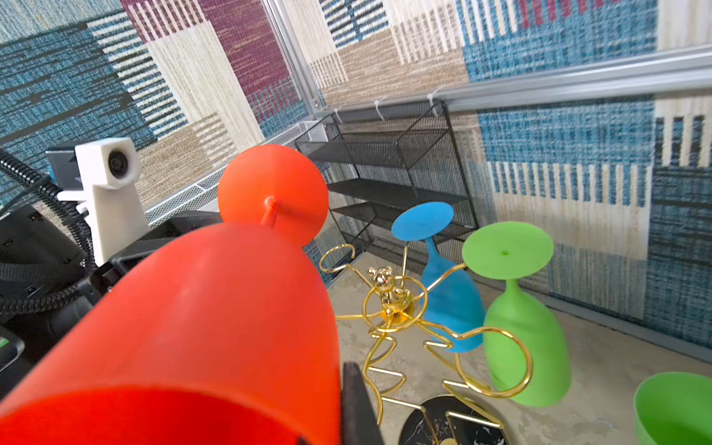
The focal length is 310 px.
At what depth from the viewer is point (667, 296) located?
0.48 meters

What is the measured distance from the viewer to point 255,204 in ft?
0.63

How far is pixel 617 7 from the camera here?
0.34 m

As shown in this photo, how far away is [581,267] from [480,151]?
249 millimetres

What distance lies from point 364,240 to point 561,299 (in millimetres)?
441

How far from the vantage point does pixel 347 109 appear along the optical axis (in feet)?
2.25

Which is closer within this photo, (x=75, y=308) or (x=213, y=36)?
(x=75, y=308)

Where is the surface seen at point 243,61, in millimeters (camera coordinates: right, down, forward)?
(-261, -349, 690)

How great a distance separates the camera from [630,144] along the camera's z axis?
1.345 feet

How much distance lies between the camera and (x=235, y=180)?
0.19 metres

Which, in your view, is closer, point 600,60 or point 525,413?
point 600,60

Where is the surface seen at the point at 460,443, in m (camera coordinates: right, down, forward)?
(0.143, 0.285, 0.453)

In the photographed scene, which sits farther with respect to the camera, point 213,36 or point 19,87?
point 213,36

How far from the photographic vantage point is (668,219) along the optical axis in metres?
0.43

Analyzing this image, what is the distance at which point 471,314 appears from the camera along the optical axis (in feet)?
1.31

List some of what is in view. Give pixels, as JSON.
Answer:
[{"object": "green glass", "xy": [548, 358]}, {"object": "blue glass", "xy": [442, 290]}]

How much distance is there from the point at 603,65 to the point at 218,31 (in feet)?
2.23

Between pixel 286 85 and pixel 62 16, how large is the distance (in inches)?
16.72
